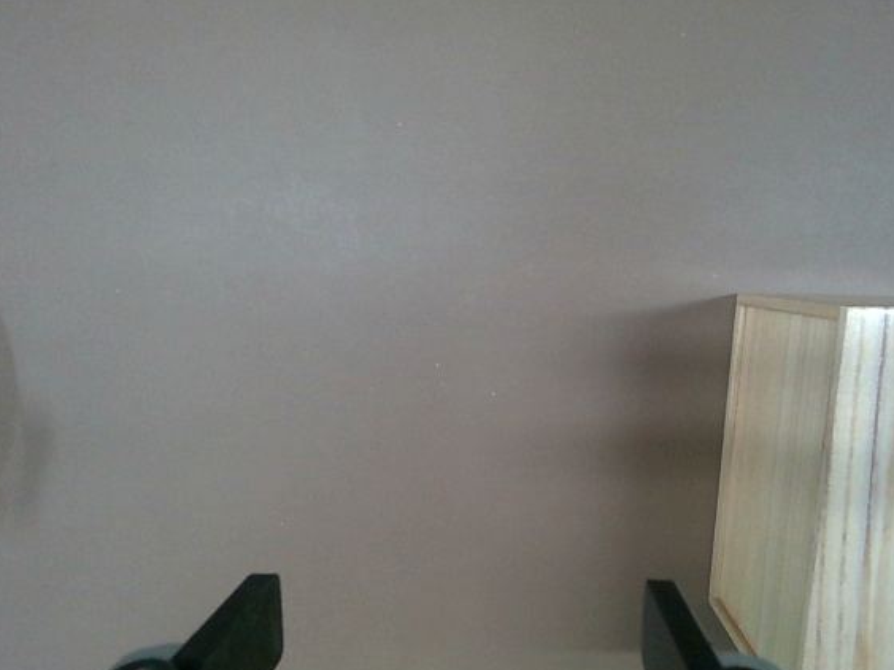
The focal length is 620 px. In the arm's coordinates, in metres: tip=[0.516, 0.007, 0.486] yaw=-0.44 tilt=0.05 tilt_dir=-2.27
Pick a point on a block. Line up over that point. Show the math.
Block: pixel (858, 554)
Going straight down, the gripper lands at: (499, 377)
Gap right in the image ≈ 0.271 m
Gap up in the image ≈ -0.111 m
Image right, in the arm's axes = (cos(yaw), sin(yaw)) = (cos(-0.44), sin(-0.44)) = (0.905, -0.426)
Image up, in the arm's axes = (-sin(yaw), cos(yaw)) = (0.426, 0.905)
Move = gap right × image right + gap up × image up = 0.271 × (0.905, -0.426) + (-0.111) × (0.426, 0.905) = (0.198, -0.216) m
Target = tip + move = (0.516, 0.007) + (0.198, -0.216) = (0.714, -0.209) m
Distance to move = √(0.198² + (-0.216)²) = 0.293 m
Lined up already (within 0.02 m)? 0.293 ≥ 0.02, so no
